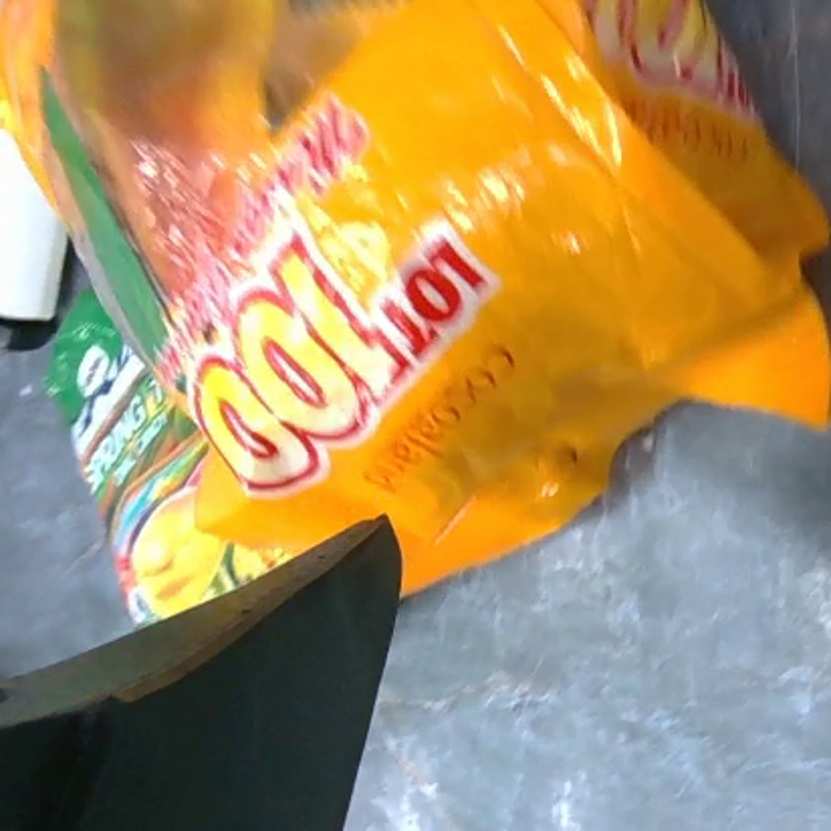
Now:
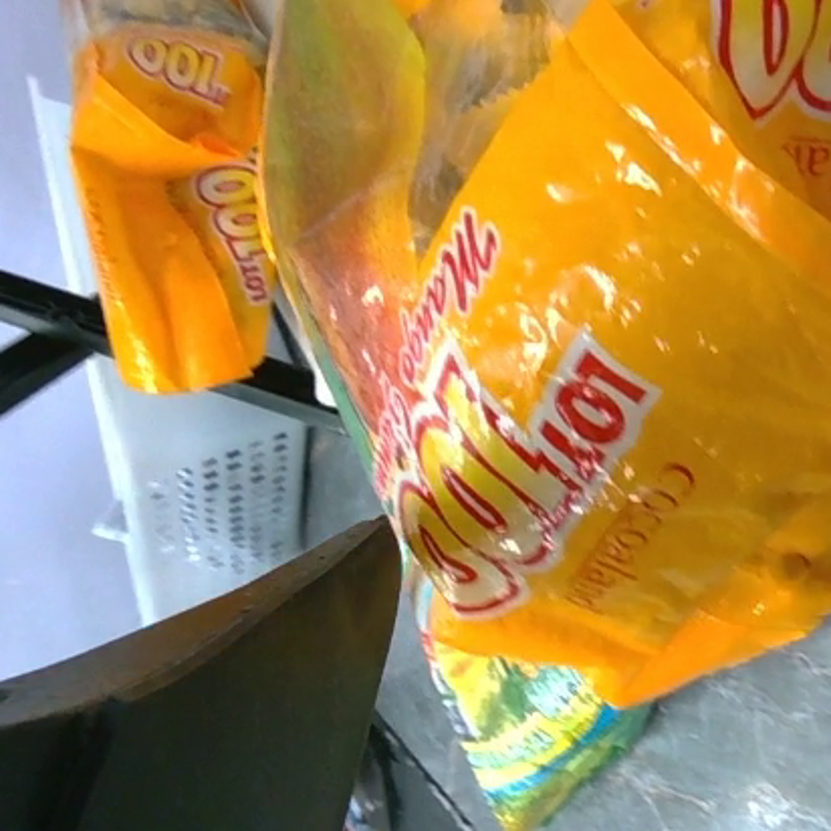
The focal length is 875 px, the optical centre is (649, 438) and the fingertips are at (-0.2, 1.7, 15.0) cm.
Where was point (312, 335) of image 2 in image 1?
[92, 208]
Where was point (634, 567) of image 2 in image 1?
[441, 444]
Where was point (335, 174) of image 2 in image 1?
[151, 42]
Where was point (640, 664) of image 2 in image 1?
[421, 547]
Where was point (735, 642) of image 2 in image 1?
[499, 534]
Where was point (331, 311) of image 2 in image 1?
[142, 178]
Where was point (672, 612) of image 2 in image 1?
[459, 495]
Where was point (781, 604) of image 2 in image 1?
[548, 495]
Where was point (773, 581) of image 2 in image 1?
[546, 473]
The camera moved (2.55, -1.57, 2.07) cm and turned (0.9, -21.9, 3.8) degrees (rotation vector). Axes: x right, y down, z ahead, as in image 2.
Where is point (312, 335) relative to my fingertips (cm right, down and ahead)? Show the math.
In image 1: (92, 208)
Lens distortion: small
Without the rotation = (92, 208) rotated by (-0.9, 21.9, -3.8) degrees = (476, 276)
Disparity in x = 476 - 312 = 164 px
Pixels from centre = 476 - 649 = -173 px
Depth = (focal length · move right - pixels from centre · move ahead) / disparity = (875 · 2.55 - (-173) · 2.07) / 164 = (2231.25 - (-358.11)) / 164 = 2589.36 / 164 = 15.8 cm
Right of the camera = (x - centre x) · depth / focal length = (312 - 649) · 15.8 / 875 = -6.1 cm
Down from the camera = (y - centre y) · depth / focal length = (335 - 438) · 15.8 / 875 = -1.9 cm
Offset = (right, down, depth) - fingertips = (-6.1, -1.9, 15.8) - (-0.2, 1.7, 15.0) = (-5.9, -3.6, 0.8) cm
Between the fingers? no
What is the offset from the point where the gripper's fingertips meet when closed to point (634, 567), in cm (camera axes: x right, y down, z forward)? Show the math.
In image 1: (441, 444)
Lens distortion: small
Without the rotation = (441, 444) rotated by (-0.9, 21.9, -3.8) degrees = (781, 460)
Disparity in x = 781 - 634 = 147 px
Pixels from centre = 781 - 649 = 132 px
Depth = (focal length · move right - pixels from centre · move ahead) / disparity = (875 · 2.55 - 132 · 2.07) / 147 = (2231.25 - 273.24) / 147 = 1958.01 / 147 = 13.3 cm
Right of the camera = (x - centre x) · depth / focal length = (634 - 649) · 13.3 / 875 = -0.2 cm
Down from the camera = (y - centre y) · depth / focal length = (567 - 438) · 13.3 / 875 = 2.0 cm
Offset = (right, down, depth) - fingertips = (-0.2, 2.0, 13.3) - (-0.2, 1.7, 15.0) = (0.0, 0.3, -1.7) cm
Between the fingers? maybe
